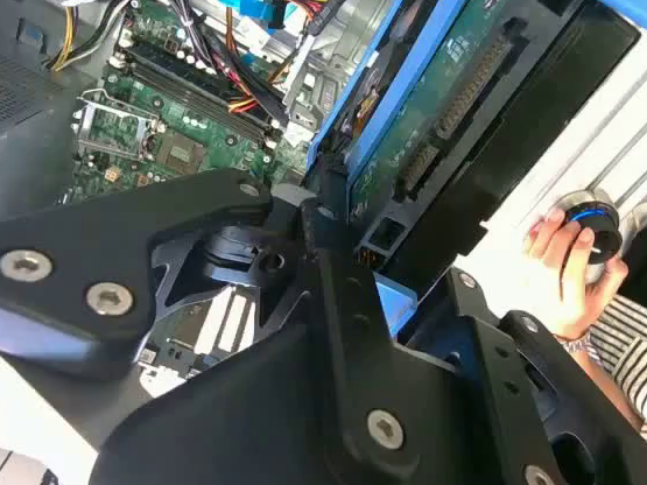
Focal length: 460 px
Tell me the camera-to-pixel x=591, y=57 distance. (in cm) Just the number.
9.3
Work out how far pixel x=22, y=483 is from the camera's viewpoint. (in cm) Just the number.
131.3
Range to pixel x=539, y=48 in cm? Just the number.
9.4
